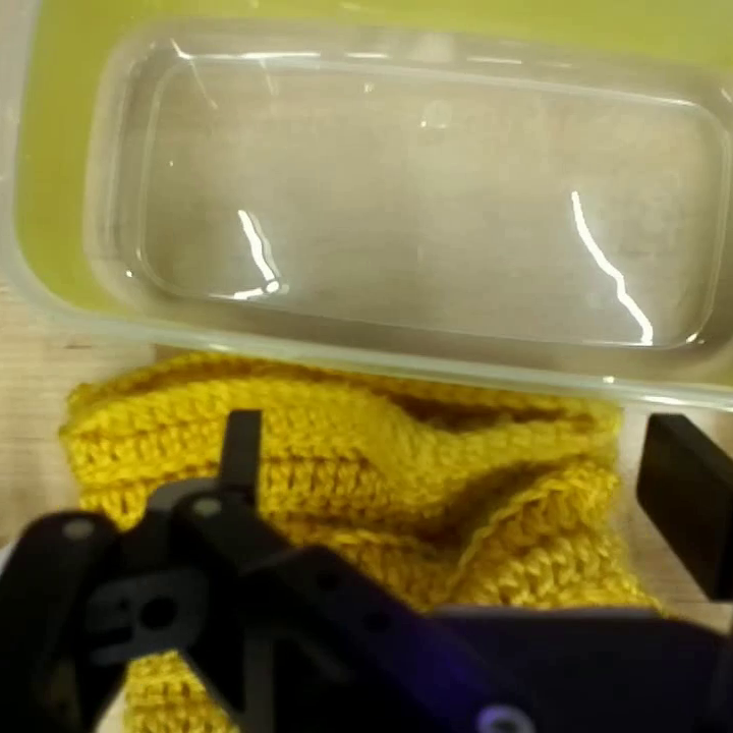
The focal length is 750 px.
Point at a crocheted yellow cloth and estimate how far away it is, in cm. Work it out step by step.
Pixel: (339, 488)
Endpoints: (66, 451), (608, 517)
Apparent size = sqrt((608 - 66)^2 + (517 - 451)^2) = 546 px
True size: about 16.4 cm
Distance = focal length * true size / apparent size = 750 * 16.4 / 546 = 22.5 cm
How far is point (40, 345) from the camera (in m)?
0.27
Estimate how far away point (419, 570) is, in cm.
21.2
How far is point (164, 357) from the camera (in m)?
0.26
